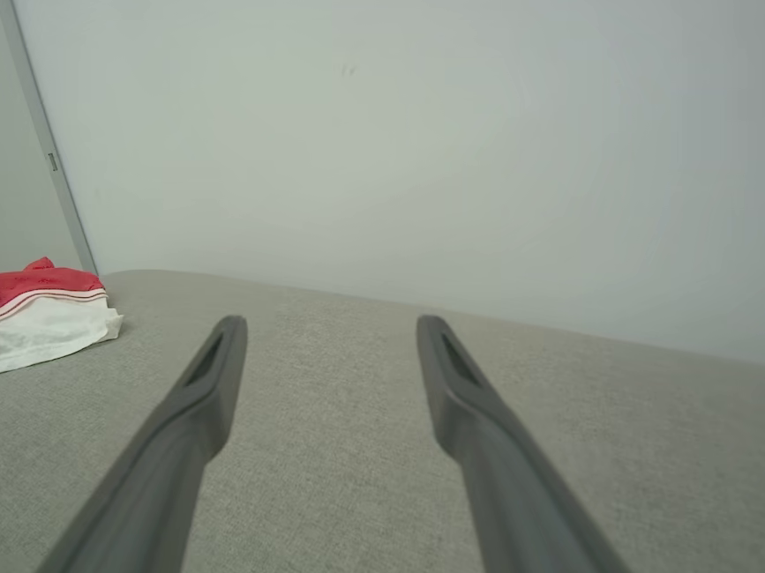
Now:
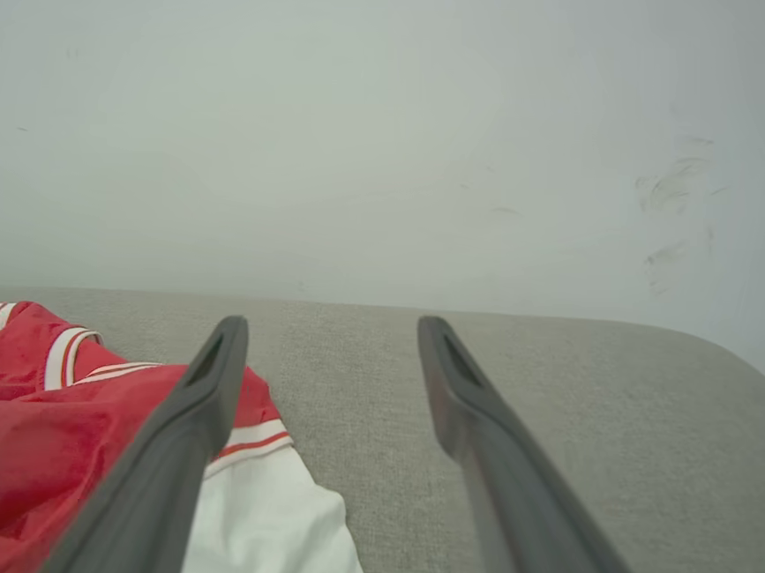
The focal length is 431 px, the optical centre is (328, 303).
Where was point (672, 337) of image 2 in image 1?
out of view
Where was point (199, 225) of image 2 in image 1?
[441, 236]
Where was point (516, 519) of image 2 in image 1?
on the gripper
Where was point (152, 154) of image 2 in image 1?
[405, 165]
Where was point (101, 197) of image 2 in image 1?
[348, 205]
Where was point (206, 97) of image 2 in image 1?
[471, 106]
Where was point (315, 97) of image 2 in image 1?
[601, 102]
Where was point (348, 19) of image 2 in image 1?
[659, 13]
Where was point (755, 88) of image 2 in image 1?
out of view
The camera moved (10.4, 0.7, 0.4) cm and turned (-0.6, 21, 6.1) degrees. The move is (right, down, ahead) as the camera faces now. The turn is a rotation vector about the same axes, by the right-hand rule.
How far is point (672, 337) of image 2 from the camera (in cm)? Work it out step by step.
In image 1: out of view, so can't triangulate
Depth ≈ 41.8 cm
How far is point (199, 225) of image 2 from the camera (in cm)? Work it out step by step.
In image 1: (441, 236)
Lens distortion: small
Without the rotation = (441, 236) rotated by (0.6, -21, -6.1) degrees = (273, 230)
Parallax in x = 273 - 199 = 74 px
Pixels from centre = 273 - 328 = -55 px
Depth = (focal length · move right - pixels from centre · move ahead) / parallax = (431 · 10.4 - (-55) · 0.4) / 74 = (4482.4 - (-22)) / 74 = 4504.4 / 74 = 60.9 cm
